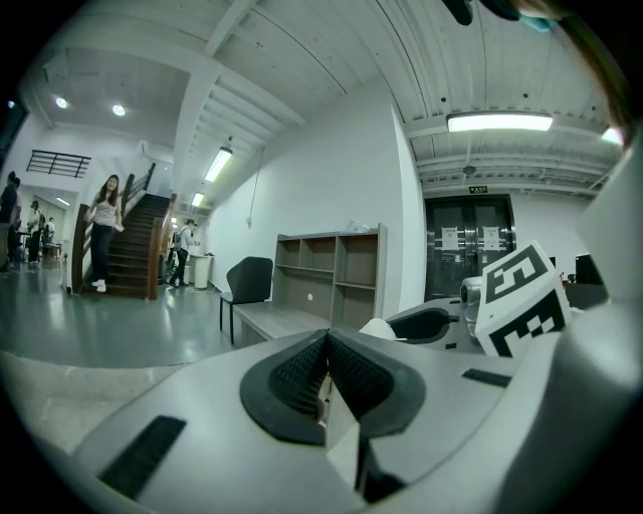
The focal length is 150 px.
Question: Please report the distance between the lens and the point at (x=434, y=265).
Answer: 274.9 centimetres or so.

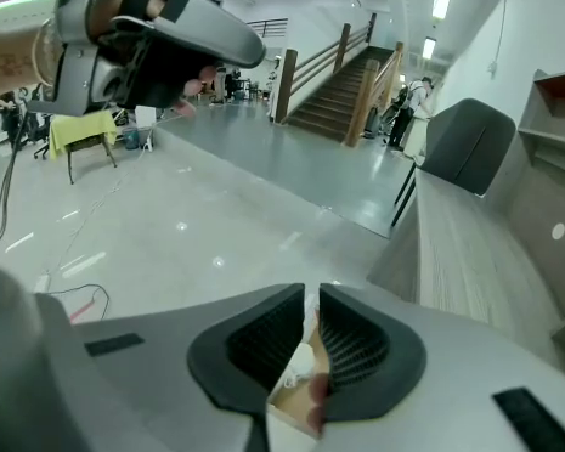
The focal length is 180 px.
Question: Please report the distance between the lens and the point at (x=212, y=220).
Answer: 129.1 centimetres or so.

